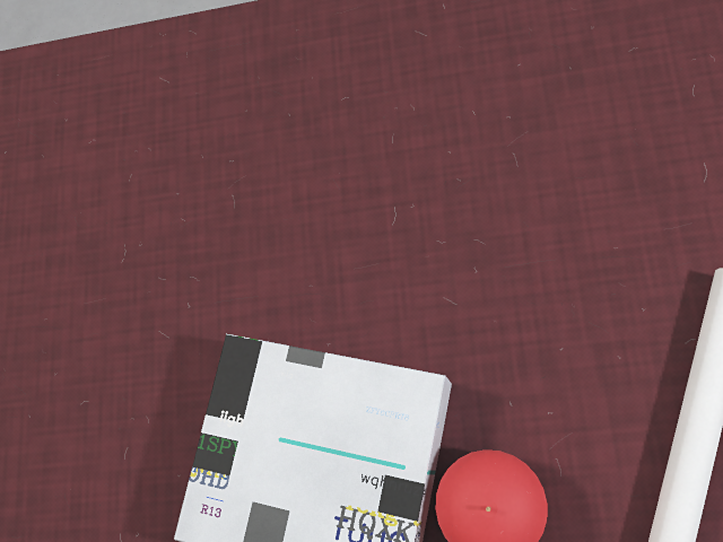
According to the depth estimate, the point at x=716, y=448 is 44.6 cm from the camera.
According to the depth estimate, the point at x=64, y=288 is 58.8 cm from the camera.
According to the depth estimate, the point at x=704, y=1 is 54.1 cm from the camera.
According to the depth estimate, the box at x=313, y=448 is 46.7 cm from the camera.
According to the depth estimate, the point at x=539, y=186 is 53.1 cm from the camera.
